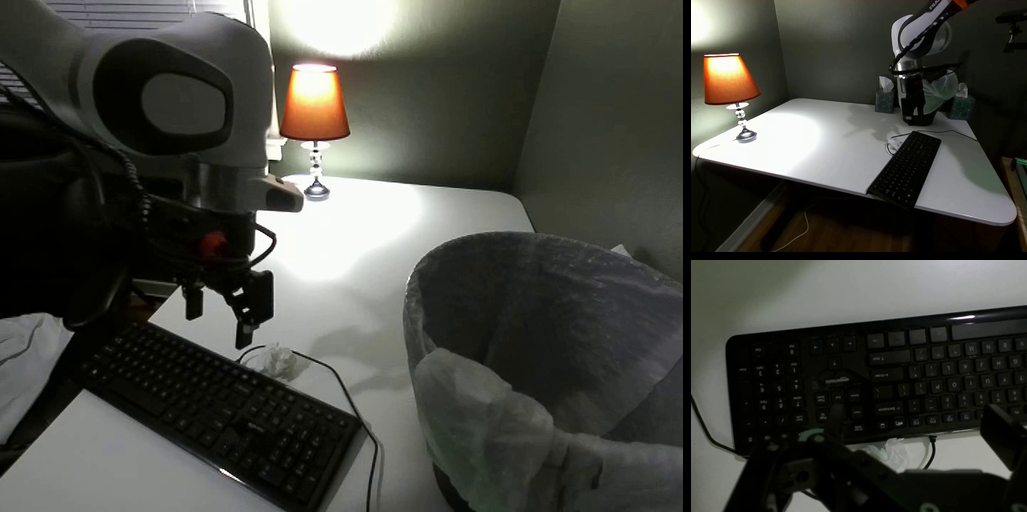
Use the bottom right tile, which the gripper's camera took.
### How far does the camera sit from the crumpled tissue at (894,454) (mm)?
Estimated at 289mm.

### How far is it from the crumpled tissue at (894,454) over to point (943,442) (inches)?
My estimate is 2.7in.

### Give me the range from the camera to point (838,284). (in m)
0.301m.

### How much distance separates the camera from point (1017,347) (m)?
Roughly 0.287m.

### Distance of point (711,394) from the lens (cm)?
I'd say 31.1cm.

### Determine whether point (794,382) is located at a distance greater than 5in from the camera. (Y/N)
Y

